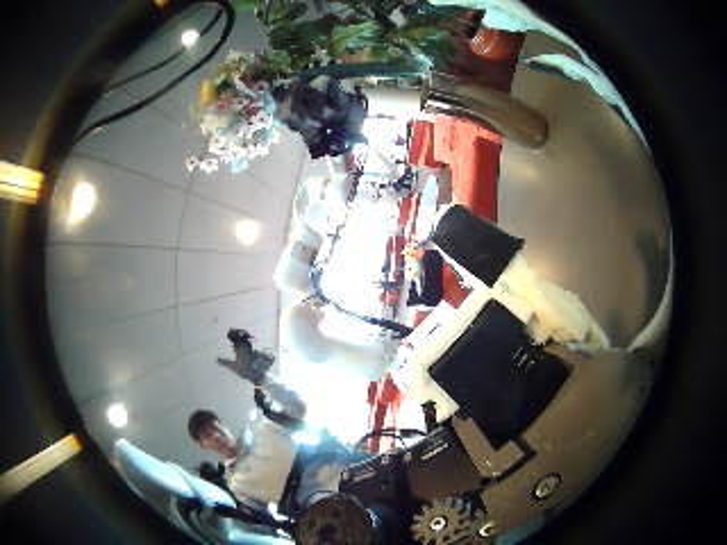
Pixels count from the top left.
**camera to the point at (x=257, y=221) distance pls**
around 2.30m

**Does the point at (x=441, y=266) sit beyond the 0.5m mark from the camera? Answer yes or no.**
yes

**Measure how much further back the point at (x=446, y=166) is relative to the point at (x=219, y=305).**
around 0.52m

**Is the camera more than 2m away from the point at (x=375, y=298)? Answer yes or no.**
yes

